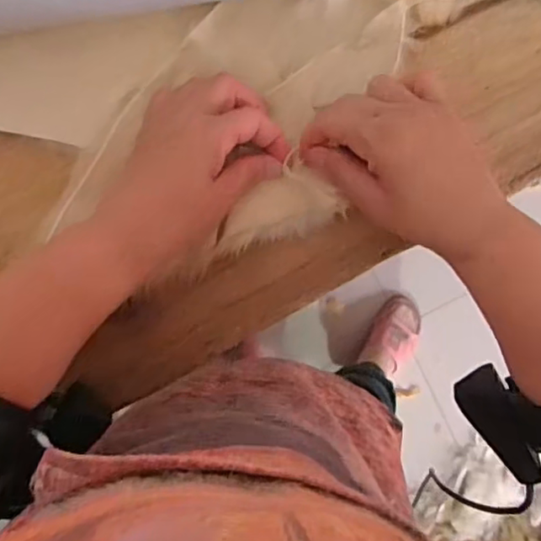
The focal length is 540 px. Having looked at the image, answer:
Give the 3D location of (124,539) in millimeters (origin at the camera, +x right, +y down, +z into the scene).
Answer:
(-53, 96, 231)

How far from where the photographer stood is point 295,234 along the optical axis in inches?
15.21

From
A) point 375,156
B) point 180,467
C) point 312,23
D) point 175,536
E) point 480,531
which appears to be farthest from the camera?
point 480,531

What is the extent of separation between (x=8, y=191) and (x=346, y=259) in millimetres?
239

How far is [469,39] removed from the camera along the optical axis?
1.253 feet

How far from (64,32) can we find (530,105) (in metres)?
0.345

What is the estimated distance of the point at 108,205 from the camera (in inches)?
12.77

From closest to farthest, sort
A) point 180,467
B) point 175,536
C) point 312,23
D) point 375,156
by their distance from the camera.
1. point 175,536
2. point 180,467
3. point 375,156
4. point 312,23

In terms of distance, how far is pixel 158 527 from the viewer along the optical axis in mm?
234

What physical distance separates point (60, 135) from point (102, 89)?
43mm

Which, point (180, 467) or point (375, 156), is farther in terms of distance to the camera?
point (375, 156)

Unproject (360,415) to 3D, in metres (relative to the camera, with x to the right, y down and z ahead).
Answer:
(0.122, 0.181, 0.749)

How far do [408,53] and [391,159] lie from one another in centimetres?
11.8

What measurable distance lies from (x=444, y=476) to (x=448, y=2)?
1054mm

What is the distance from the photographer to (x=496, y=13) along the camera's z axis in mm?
379

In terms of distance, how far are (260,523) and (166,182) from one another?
181 millimetres

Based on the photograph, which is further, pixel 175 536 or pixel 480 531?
pixel 480 531

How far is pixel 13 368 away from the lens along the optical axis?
0.303 metres

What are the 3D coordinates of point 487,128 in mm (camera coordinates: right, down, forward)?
(166, -108, 385)

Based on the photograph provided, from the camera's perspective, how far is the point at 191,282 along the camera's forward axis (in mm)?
390

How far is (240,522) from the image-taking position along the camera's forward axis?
23.4 centimetres

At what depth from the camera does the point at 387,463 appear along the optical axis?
684 mm
